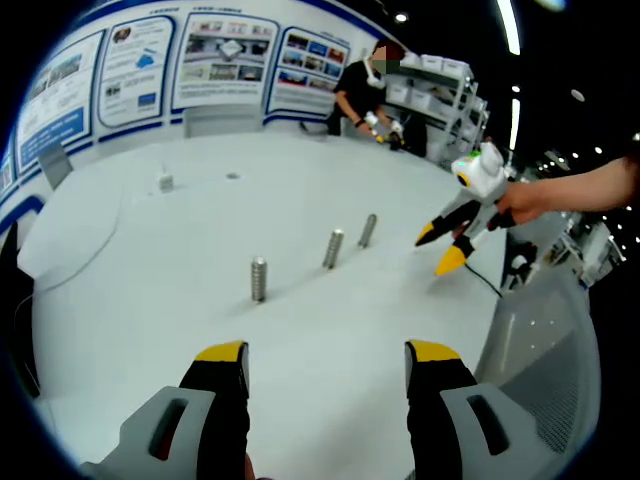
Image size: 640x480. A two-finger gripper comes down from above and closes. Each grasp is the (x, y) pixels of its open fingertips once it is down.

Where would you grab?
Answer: [[319, 246], [346, 256]]

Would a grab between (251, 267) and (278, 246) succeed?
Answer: No

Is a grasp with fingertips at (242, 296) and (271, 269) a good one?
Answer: Yes

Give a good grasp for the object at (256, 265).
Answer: [[244, 275], [273, 290]]

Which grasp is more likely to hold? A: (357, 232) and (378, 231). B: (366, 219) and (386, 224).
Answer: A

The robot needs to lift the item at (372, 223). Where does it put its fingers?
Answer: [[356, 229], [379, 235]]

